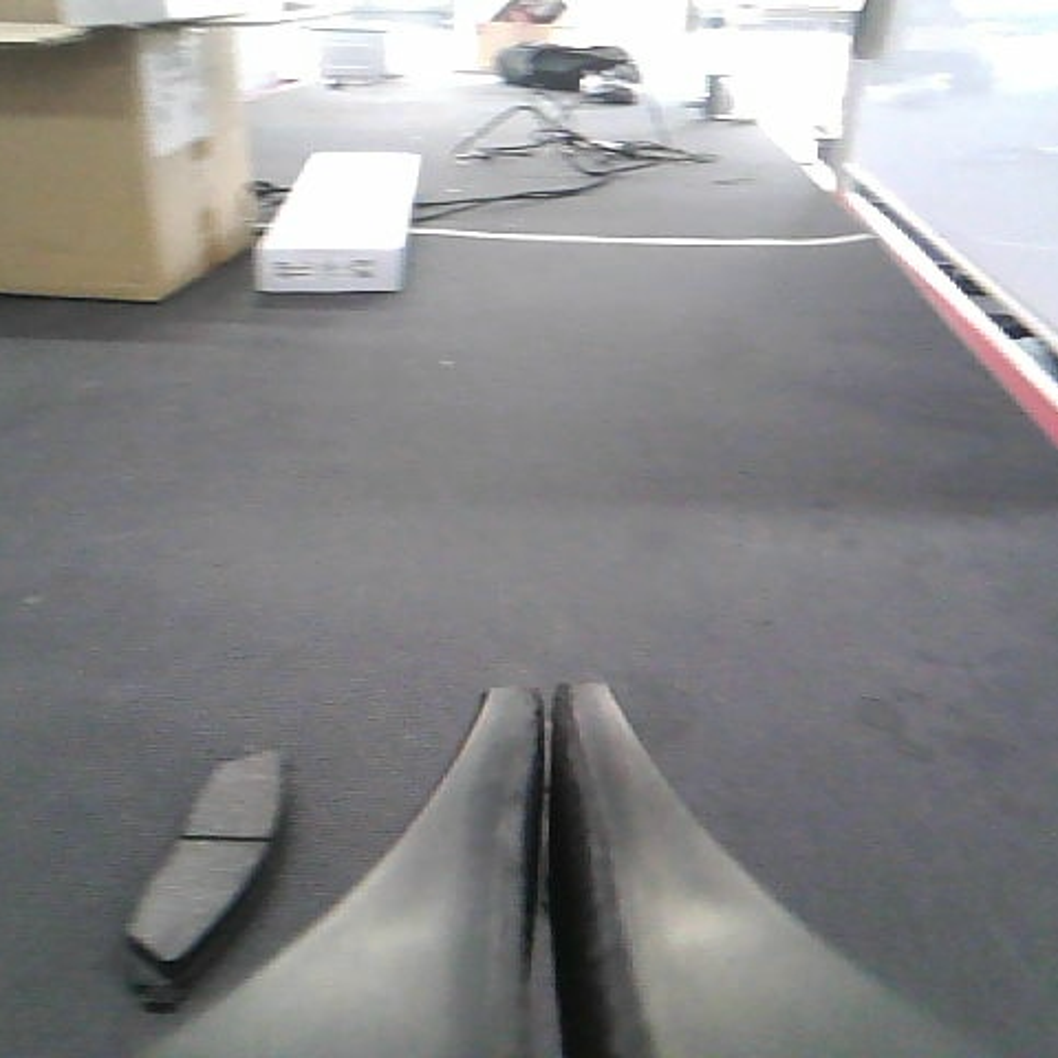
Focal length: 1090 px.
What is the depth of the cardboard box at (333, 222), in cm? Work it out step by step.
Actual size ~ 14.3 cm
Edges: (274, 222), (408, 222)
Size in pixels = 408 - 274 = 134 px
Distance from the camera = focal length * actual size / size in pixels = 1090 * 14.3 / 134 = 116.3 cm
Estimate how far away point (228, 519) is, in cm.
65.2
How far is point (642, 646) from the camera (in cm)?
53.5
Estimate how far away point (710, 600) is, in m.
0.573
